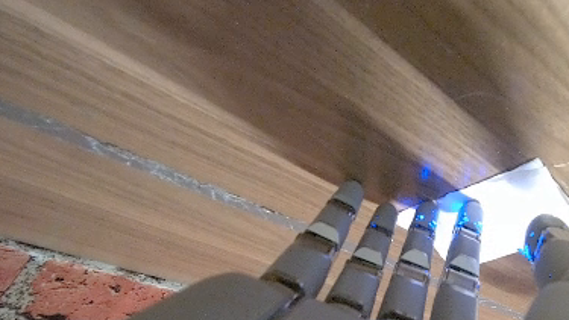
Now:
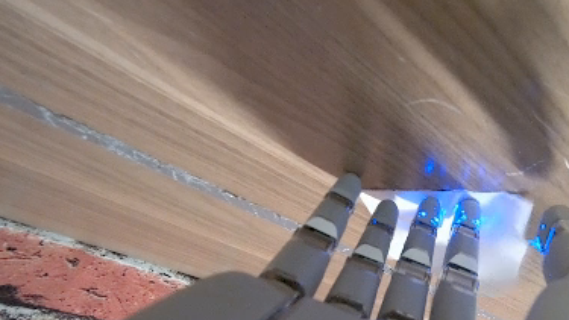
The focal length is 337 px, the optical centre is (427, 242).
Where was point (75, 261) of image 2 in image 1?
[117, 288]
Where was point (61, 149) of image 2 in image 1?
[105, 177]
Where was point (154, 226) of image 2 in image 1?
[191, 248]
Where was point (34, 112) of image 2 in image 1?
[81, 143]
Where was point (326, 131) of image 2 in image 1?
[367, 136]
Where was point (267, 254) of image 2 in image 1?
hidden
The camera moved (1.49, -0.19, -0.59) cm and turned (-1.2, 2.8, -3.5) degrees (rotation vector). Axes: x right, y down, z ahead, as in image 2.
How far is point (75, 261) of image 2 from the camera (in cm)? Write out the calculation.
Same point in image 1: (117, 288)
Lens distortion: small
Corrected for the turn = (117, 288) rotated by (1.2, -2.8, 3.5) degrees = (84, 263)
Shift in x = 84 - 75 = 9 px, too small to triangulate
Depth by eye ~ 35.6 cm
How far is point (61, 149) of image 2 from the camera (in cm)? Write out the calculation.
Same point in image 1: (105, 177)
Lens distortion: small, but non-square pixels can throw off triangulation
Depth by eye ~ 20.5 cm
